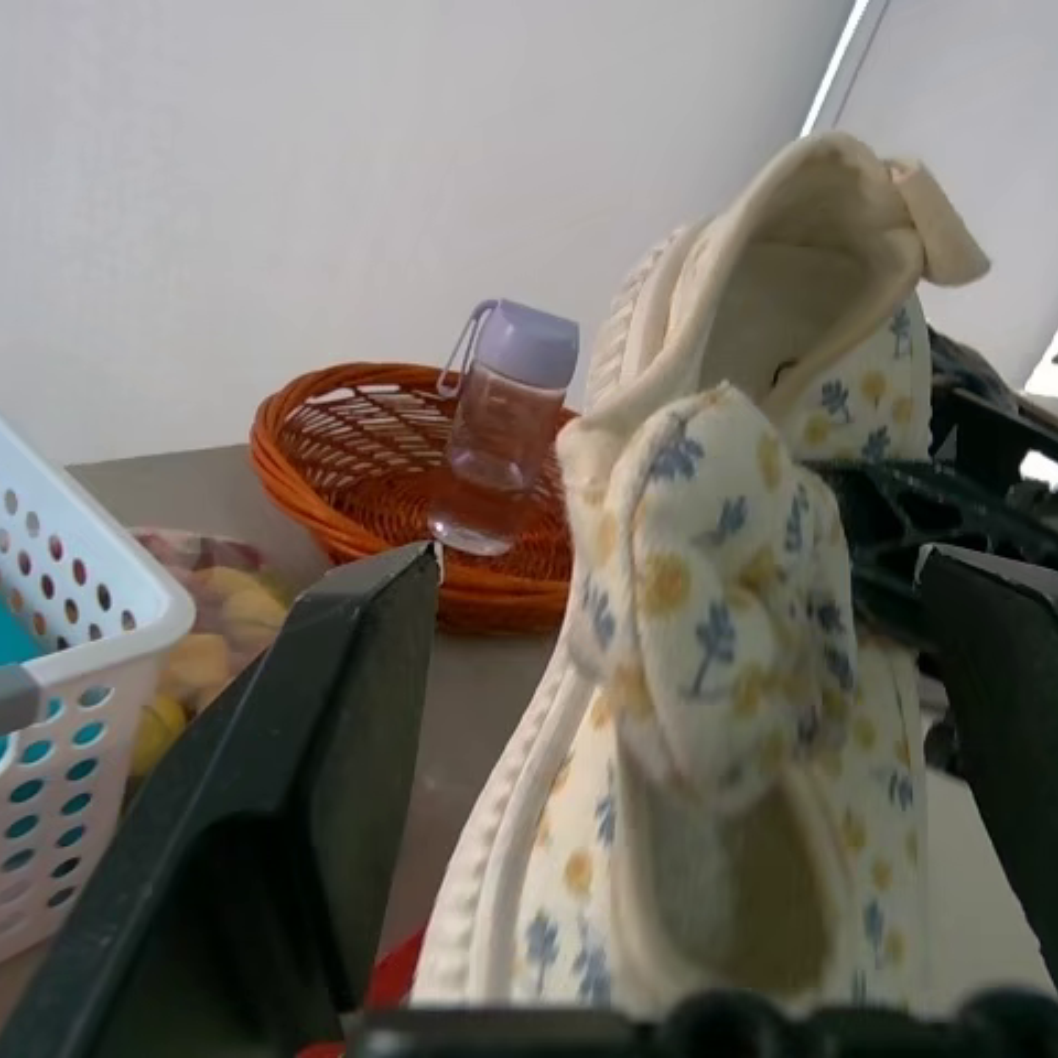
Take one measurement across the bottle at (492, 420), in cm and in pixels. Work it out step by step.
Actual span ≈ 15.1 cm
Edges: (451, 544), (530, 308)
Apparent span = √((530 - 451)² + (544 - 308)²) = 249 px
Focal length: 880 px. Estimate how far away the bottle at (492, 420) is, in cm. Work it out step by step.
Depth = focal length · actual span / apparent span = 880 · 15.1 / 249 = 53.4 cm
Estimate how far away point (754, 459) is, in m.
0.092
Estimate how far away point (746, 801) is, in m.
0.098
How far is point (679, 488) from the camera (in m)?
0.086
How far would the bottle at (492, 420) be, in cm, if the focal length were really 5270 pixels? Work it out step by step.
Depth = focal length · actual span / apparent span = 5270 · 15.1 / 249 = 319.6 cm
